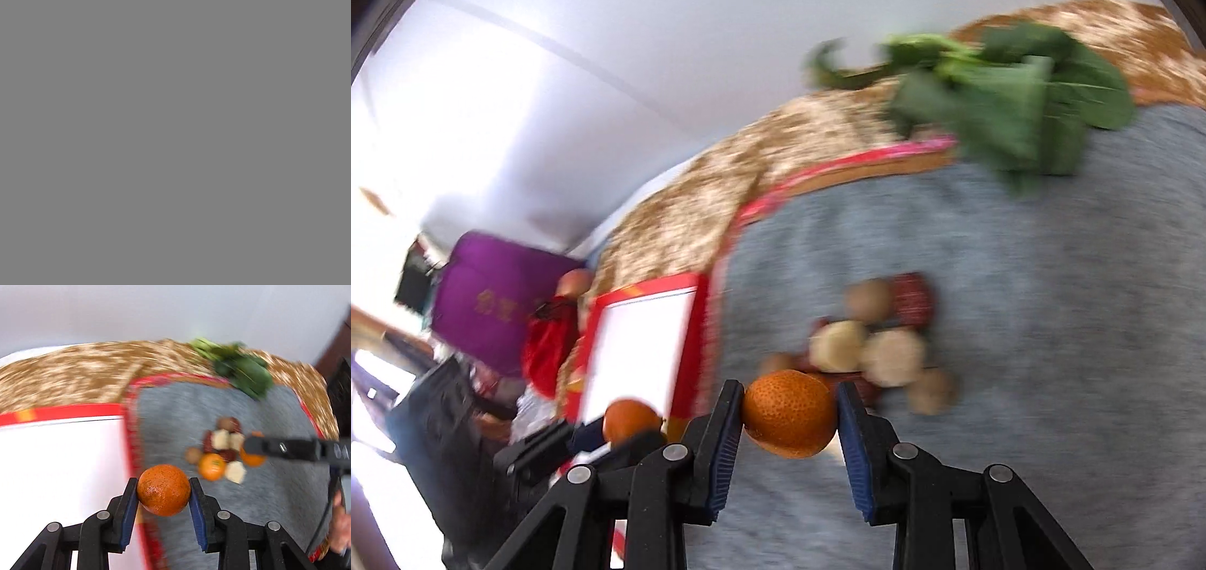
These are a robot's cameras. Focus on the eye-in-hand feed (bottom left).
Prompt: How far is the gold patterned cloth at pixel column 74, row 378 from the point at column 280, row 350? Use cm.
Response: 57.1 cm

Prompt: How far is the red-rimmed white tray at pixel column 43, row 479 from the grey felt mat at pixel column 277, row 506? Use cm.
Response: 30.8 cm

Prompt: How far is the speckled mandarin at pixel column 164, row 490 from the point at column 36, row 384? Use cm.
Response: 27.3 cm

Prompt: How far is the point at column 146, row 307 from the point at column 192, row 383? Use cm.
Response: 18.6 cm

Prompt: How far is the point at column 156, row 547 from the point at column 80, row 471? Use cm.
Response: 11.7 cm

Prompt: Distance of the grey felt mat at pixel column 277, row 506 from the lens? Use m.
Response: 0.196 m

